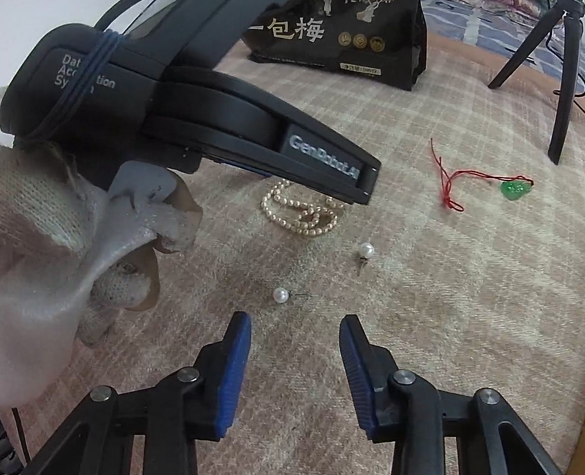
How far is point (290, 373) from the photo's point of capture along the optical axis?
0.138 m

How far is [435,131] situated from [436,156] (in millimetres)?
35

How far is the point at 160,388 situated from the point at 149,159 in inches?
2.51

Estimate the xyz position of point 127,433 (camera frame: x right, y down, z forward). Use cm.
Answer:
(-4.7, 5.6, 6.1)

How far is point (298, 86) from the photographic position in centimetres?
28.8

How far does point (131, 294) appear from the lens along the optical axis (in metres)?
0.088

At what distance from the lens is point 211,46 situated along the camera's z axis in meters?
0.064

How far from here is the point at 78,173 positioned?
60mm

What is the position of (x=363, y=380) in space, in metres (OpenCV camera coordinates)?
(0.022, 0.043, 0.080)

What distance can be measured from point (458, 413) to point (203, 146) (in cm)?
10.0

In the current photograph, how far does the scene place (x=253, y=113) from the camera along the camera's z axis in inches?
2.70

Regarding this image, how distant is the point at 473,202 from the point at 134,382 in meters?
0.252

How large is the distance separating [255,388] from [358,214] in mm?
121

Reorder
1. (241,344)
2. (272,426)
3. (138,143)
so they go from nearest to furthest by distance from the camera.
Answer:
(138,143), (241,344), (272,426)

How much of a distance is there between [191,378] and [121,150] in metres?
0.066

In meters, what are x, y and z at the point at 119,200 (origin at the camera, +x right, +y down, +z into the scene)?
(-0.055, -0.012, 0.082)

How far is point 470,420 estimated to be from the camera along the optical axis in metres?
0.060

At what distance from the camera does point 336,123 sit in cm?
24.3

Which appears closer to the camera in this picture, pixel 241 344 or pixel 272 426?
pixel 241 344

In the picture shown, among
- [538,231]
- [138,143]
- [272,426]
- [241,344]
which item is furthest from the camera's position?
[538,231]

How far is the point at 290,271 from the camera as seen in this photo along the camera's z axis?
170 mm

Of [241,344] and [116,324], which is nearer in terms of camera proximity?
[241,344]

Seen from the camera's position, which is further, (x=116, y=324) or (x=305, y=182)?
(x=116, y=324)
